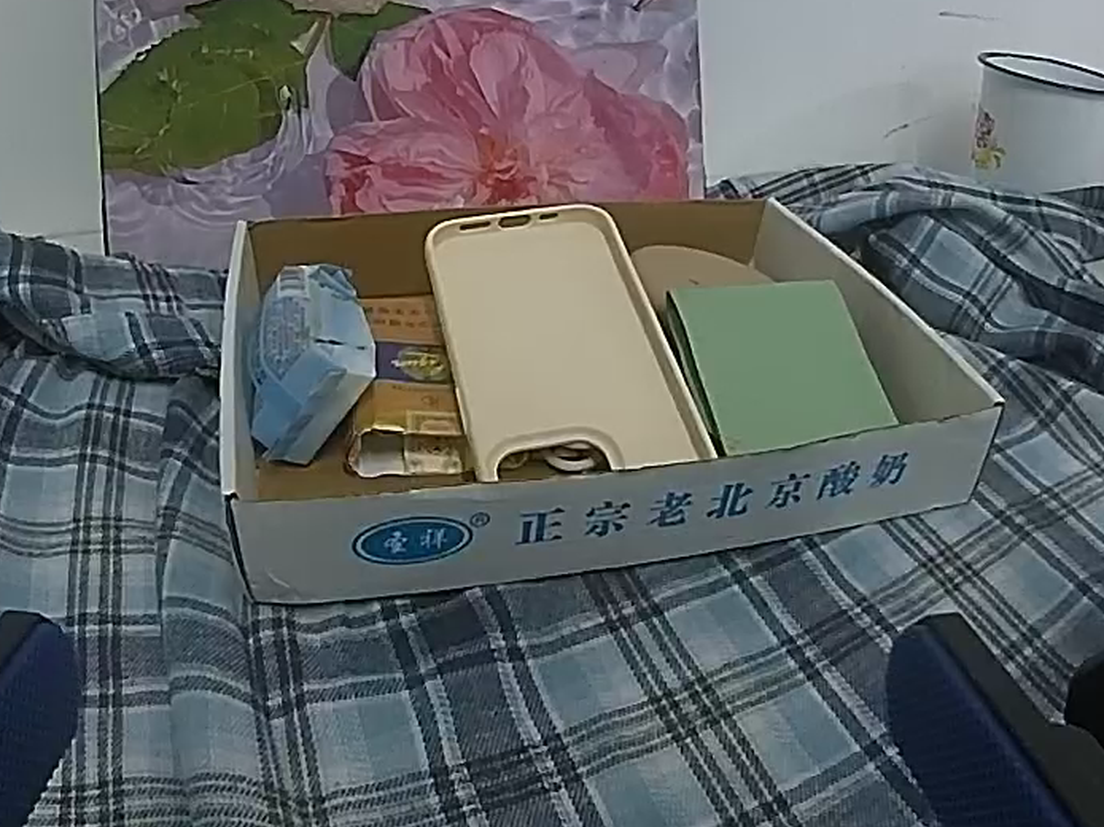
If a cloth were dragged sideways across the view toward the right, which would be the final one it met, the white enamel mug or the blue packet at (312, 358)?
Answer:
The white enamel mug.
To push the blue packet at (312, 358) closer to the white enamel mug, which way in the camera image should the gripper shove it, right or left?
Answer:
Right.
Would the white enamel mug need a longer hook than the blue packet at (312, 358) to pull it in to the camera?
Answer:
Yes.
